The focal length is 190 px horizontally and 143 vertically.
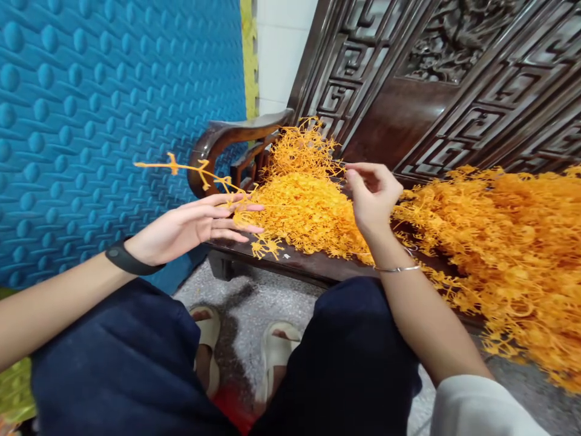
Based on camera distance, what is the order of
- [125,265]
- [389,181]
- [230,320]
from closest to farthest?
[125,265] → [389,181] → [230,320]

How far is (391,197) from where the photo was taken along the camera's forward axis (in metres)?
0.26

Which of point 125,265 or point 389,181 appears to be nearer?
point 125,265

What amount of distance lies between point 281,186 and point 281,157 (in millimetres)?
142

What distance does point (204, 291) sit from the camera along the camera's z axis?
1.953 ft

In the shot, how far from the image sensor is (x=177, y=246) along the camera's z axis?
0.18m

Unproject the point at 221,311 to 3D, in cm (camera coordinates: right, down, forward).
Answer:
(-21.4, 38.5, 56.3)

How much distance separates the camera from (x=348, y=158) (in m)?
0.67

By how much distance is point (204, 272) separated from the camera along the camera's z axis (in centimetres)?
63.8

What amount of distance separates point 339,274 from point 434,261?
25.1cm

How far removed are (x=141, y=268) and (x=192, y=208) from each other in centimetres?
9.0

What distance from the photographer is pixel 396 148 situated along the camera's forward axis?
622mm

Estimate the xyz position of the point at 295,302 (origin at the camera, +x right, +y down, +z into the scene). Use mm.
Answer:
(12, 374, 647)

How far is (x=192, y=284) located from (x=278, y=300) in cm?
29.9

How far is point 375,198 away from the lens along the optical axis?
256 millimetres

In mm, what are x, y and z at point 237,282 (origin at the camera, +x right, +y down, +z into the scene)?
(-187, 296, 644)

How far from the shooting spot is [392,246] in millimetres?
264

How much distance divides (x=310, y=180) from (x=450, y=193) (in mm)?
320

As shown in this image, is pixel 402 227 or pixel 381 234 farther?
pixel 402 227

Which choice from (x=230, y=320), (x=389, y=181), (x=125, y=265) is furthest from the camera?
(x=230, y=320)

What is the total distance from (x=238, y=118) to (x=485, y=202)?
0.65 meters

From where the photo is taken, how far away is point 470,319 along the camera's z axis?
0.42 metres
